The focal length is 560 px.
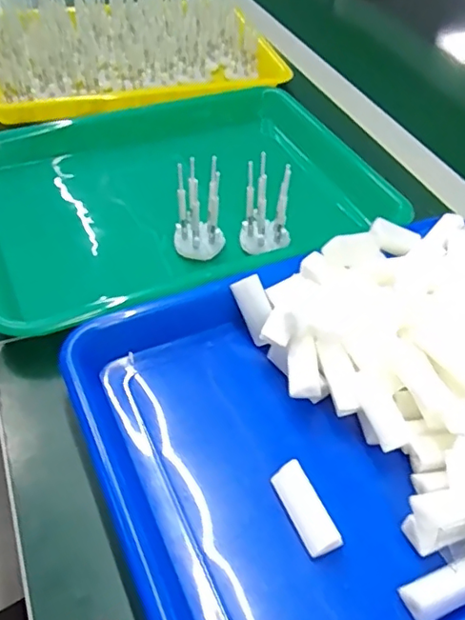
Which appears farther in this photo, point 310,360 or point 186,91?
point 186,91

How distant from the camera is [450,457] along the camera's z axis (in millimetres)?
295

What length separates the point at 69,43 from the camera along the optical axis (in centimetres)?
58.6

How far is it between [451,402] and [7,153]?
0.414 meters

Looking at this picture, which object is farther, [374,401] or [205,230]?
[205,230]

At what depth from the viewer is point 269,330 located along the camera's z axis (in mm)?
349

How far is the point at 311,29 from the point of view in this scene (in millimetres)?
1915

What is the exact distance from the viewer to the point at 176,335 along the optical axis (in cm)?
37.7

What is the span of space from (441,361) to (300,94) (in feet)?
1.264

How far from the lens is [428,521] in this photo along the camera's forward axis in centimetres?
27.5

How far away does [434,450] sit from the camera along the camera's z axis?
0.311m

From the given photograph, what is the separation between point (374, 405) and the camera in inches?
12.52

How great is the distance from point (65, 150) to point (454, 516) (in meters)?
0.439

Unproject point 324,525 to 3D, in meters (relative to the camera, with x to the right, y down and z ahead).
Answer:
(0.046, 0.108, 0.280)

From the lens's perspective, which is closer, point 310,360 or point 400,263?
point 310,360

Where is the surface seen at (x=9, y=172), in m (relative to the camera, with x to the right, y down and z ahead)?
(-0.203, -0.125, 0.503)

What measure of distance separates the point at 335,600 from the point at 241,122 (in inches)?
17.99

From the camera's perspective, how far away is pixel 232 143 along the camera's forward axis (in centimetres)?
59.0

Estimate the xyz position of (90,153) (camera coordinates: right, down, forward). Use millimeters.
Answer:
(-136, -150, 531)

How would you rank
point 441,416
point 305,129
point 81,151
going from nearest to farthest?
1. point 441,416
2. point 81,151
3. point 305,129

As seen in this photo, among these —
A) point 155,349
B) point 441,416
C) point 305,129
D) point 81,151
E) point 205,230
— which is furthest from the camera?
point 305,129

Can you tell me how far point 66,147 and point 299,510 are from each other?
0.391m

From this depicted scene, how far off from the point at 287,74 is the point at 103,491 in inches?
19.18
